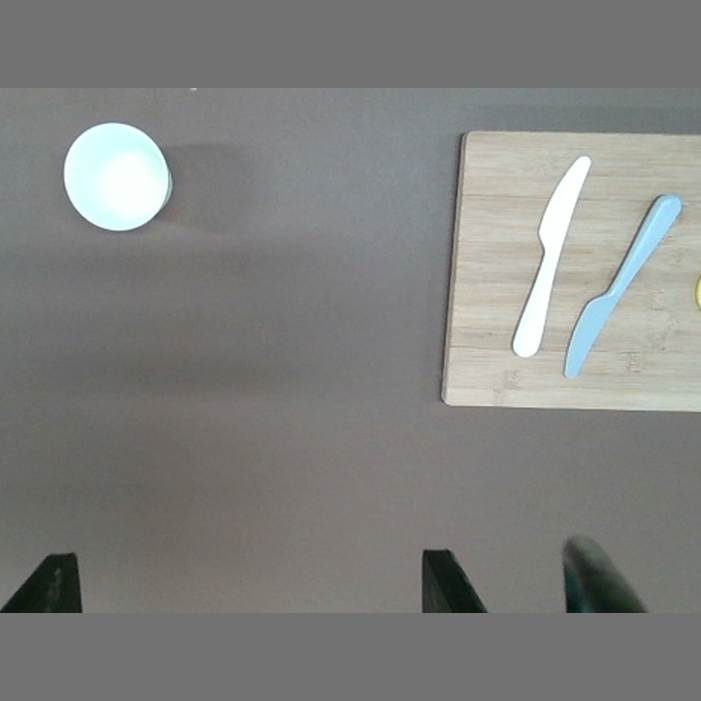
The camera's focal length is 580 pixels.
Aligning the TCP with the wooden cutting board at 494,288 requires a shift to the right.
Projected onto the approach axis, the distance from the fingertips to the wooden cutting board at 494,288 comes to 35.0 centimeters.
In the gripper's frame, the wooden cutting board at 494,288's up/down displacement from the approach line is 7.2 centimeters up.
